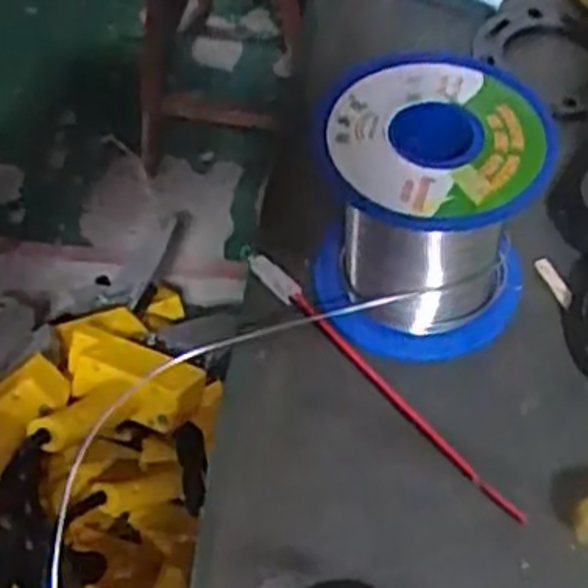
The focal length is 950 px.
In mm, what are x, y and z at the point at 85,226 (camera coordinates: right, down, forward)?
(-288, -92, 1355)

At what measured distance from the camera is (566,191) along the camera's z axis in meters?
0.330

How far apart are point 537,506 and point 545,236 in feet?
0.331

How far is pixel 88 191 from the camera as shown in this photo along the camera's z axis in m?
1.336

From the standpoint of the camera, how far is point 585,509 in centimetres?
23.6

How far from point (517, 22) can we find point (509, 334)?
0.522 ft

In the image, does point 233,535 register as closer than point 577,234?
Yes

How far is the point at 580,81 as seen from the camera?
367 mm

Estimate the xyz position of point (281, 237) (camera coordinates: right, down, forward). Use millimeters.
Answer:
(-4, -18, 309)

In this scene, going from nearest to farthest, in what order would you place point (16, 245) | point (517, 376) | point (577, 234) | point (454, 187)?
1. point (454, 187)
2. point (517, 376)
3. point (577, 234)
4. point (16, 245)

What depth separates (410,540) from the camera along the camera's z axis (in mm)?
258

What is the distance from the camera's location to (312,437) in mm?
276

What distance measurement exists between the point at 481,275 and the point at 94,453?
2.505ft

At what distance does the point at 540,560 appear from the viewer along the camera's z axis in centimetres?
25.4

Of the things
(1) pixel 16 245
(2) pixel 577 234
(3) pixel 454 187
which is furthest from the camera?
(1) pixel 16 245

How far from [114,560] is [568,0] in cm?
77.9

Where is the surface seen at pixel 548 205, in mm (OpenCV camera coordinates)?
(89, -31, 329)

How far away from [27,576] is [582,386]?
0.752 meters

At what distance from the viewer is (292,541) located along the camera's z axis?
25.7 cm

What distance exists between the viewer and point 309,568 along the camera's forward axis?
0.253 m

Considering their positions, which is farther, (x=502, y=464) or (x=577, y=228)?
(x=577, y=228)

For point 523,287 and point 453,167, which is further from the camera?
point 523,287

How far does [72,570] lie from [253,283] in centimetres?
72.1
